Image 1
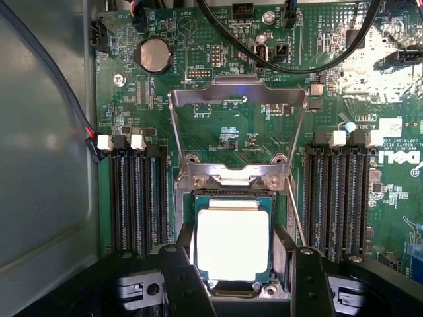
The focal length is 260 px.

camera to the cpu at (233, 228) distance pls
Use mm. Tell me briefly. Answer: Estimated at 143 mm.
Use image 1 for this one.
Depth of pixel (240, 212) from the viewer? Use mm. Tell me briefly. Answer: I'd estimate 144 mm.
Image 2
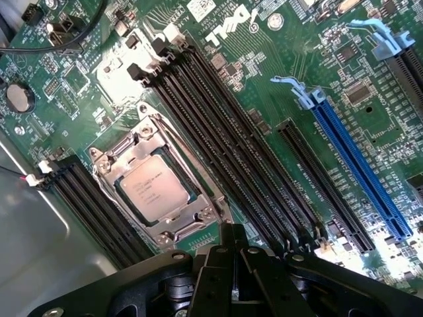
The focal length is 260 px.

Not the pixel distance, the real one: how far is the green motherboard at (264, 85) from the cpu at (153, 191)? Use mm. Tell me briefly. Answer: Best guess: 101 mm.
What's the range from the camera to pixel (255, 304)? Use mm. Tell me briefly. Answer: Estimated at 79 mm.
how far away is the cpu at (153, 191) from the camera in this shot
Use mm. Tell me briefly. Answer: 182 mm, roughly.
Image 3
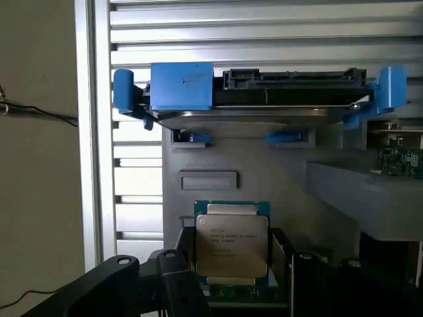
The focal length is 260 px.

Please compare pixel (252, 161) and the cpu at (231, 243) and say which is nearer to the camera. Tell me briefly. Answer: That would be the cpu at (231, 243).
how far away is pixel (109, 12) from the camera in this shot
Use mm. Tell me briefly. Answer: It's 257 mm away.
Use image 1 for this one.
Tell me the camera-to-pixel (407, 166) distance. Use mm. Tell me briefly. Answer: Roughly 160 mm.
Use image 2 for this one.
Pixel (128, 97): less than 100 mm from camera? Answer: Nope
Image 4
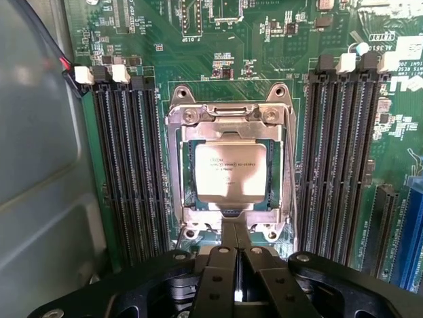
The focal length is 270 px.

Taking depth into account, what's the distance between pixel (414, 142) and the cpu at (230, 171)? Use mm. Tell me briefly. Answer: ~111 mm
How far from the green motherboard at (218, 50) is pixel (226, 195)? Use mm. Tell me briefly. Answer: Around 86 mm, point to point.
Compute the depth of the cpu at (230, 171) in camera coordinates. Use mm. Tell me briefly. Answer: Estimated at 163 mm.
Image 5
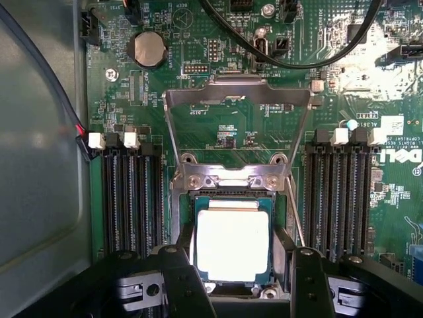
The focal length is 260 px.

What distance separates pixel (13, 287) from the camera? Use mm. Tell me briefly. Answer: Around 111 mm.
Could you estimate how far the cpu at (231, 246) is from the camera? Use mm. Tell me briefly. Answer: Around 146 mm.
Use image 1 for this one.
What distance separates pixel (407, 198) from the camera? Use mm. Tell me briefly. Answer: 162 mm from the camera.
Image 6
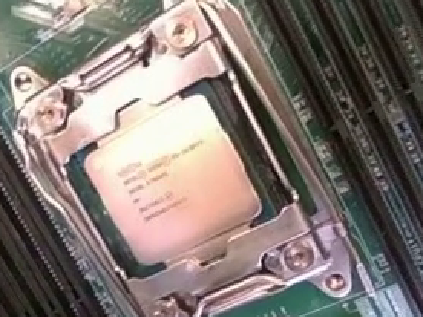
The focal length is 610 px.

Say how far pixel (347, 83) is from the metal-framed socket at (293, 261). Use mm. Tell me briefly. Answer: My estimate is 51 mm.
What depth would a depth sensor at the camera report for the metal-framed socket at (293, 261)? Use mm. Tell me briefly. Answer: About 172 mm from the camera.
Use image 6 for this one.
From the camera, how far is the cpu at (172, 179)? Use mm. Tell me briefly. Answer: 173 mm or so.
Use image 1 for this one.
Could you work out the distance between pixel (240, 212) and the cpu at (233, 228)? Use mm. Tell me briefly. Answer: Roughly 10 mm in a straight line.
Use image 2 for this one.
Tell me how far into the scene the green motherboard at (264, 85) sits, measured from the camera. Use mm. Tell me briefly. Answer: Close to 148 mm.
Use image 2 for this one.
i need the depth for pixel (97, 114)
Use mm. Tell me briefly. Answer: About 185 mm from the camera.
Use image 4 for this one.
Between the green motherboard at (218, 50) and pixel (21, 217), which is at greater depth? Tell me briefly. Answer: The green motherboard at (218, 50) is more distant.
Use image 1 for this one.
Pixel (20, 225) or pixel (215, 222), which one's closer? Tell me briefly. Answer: That would be pixel (20, 225).
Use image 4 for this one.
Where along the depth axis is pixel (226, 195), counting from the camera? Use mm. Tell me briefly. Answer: Its depth is about 169 mm.
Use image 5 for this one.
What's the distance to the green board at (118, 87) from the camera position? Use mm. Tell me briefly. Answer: It's about 162 mm away.
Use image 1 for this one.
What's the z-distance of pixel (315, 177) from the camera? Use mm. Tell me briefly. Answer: Depth: 162 mm.
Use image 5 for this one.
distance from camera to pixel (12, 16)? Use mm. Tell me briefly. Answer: About 108 mm.
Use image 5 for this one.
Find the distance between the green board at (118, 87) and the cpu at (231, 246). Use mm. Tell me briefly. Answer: Looks like 118 mm.
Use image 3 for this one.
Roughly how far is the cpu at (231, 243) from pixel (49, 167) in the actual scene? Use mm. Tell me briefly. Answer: Around 1211 mm, point to point.
